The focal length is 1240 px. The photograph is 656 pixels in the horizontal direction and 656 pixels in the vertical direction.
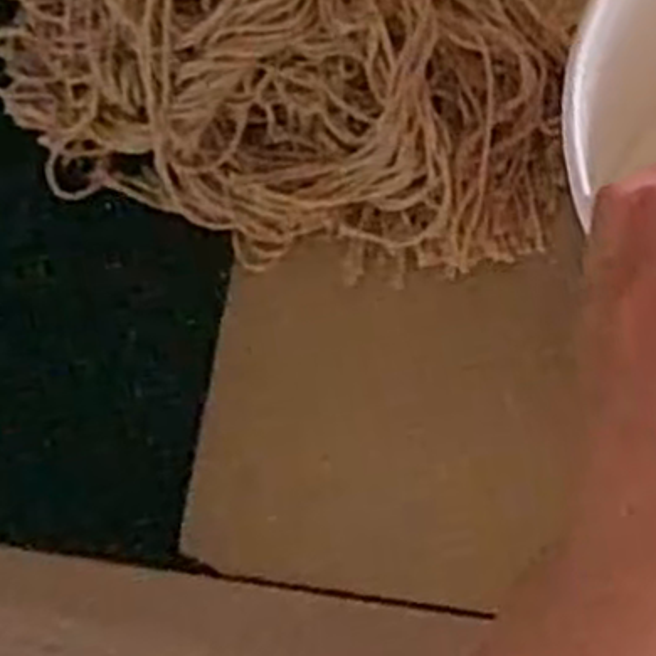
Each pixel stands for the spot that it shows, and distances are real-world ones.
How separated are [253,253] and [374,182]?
5.8 cm

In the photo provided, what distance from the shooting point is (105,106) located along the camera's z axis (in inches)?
18.03

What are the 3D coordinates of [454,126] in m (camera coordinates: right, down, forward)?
(0.045, -0.071, 0.433)

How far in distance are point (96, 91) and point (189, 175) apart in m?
0.046

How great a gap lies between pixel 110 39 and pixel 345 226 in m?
0.104

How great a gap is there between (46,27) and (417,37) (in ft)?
0.456

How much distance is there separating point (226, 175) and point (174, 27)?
57mm

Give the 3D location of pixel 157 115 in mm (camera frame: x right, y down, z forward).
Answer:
(-58, -73, 432)

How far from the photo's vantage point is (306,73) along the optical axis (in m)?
0.429

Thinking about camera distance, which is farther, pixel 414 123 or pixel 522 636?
pixel 414 123

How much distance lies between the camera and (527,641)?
31.9cm

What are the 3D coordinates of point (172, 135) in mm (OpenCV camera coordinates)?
(-53, -67, 435)

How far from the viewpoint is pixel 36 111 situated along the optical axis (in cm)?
47.7

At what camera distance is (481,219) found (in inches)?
17.20

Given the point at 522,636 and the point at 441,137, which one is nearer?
the point at 522,636

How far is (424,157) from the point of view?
42.2 centimetres

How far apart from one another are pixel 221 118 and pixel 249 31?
42 mm

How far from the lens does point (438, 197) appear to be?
0.433 m

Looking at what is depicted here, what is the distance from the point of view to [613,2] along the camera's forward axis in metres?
0.321

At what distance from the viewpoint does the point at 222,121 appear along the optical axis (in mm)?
445
